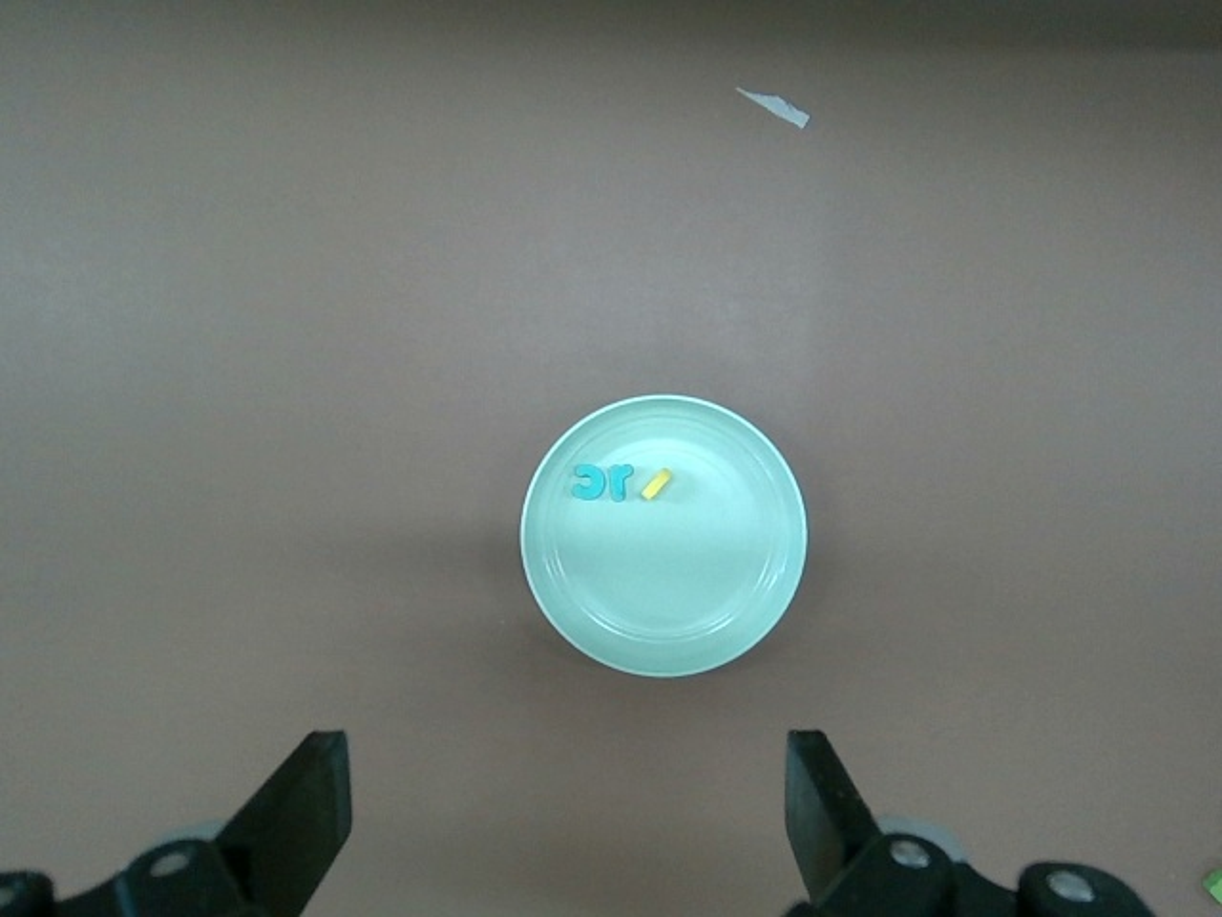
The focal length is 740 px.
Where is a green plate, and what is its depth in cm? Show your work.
Position in the image: (669, 583)
Edge pixels: (522, 535), (806, 535)
Apparent size = 806 - 522 = 284 px
True size ≈ 19.7 cm
Distance = focal length × true size / apparent size = 740 × 19.7 / 284 = 51.3 cm
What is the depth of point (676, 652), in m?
0.526
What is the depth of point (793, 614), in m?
0.539
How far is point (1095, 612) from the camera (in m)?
0.532
